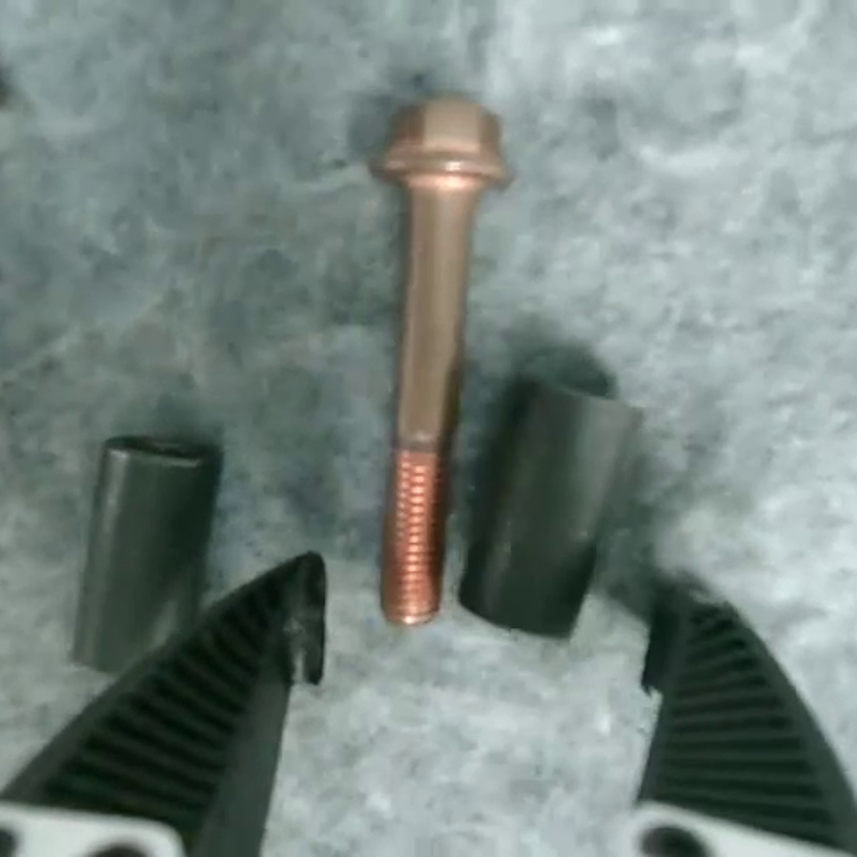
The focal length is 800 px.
Operator: What's the distance to the outer black cylindrical sleeve seen at (145,554) from the camera position, in inches? Round it.
Robot: Approx. 5 inches.
Operator: How far does the inner black cylindrical sleeve seen at (547,507) lie from the point of view of this shot, in inches? Round it.
Robot: Approx. 4 inches.
Operator: Between the outer black cylindrical sleeve seen at (145,554) and the inner copper-coloured hex-head bolt seen at (432,340), how far is it, in inches? Round it.
Robot: Approx. 2 inches.
